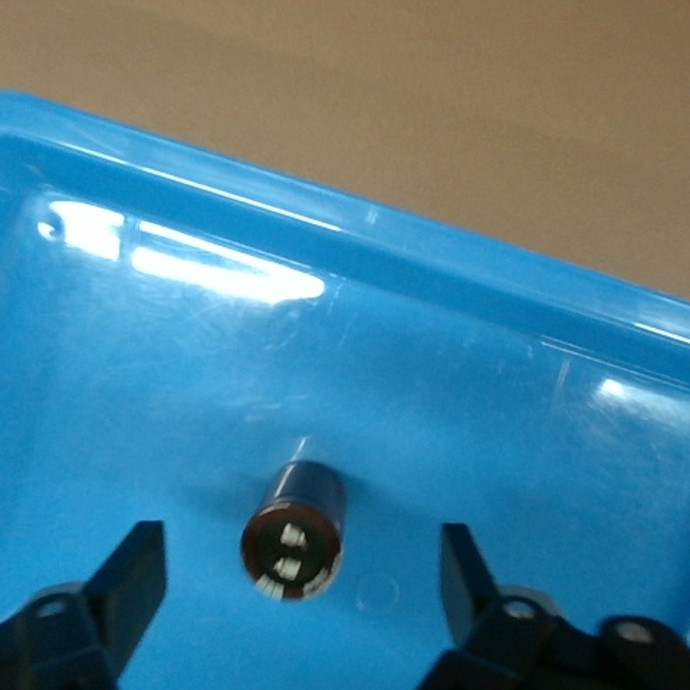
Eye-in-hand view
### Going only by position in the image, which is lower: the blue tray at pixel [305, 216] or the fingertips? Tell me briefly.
In the image, the fingertips appear lower than the blue tray at pixel [305, 216].

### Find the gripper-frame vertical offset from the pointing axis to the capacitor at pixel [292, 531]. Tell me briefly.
1 cm up in the tool frame.

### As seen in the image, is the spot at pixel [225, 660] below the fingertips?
Yes.

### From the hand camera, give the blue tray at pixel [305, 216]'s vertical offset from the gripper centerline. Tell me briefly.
Go 10 cm up.

